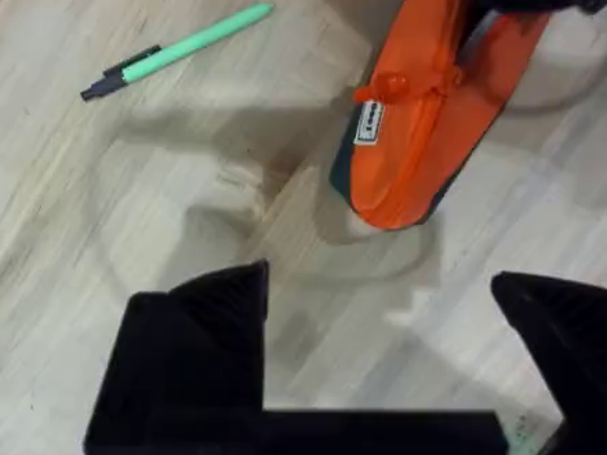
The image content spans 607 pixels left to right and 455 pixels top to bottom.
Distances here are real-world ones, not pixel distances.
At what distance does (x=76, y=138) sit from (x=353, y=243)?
21.5 cm

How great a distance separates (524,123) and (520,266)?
4.20 inches

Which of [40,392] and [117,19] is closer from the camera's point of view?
[117,19]

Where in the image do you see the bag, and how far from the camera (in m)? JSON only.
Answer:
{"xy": [425, 120], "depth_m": 0.278}

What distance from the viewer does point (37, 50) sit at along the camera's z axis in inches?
13.40

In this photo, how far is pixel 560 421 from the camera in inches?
16.23

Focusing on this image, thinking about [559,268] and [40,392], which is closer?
[40,392]

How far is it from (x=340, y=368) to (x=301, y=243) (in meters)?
0.102

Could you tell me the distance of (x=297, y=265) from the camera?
14.77 inches

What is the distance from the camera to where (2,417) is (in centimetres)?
36.7

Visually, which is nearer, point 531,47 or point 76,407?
point 531,47

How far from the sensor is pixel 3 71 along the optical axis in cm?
33.9

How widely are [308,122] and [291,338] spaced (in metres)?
0.162

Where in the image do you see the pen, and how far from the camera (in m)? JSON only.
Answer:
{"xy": [177, 51], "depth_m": 0.344}

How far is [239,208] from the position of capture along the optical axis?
0.366 m

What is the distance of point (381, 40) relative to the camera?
0.364 meters

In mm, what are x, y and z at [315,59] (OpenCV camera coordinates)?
(8, -119, 360)

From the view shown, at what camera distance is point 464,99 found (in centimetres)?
29.9

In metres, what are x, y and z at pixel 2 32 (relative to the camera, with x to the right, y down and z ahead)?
(-0.209, -0.135, 0.337)
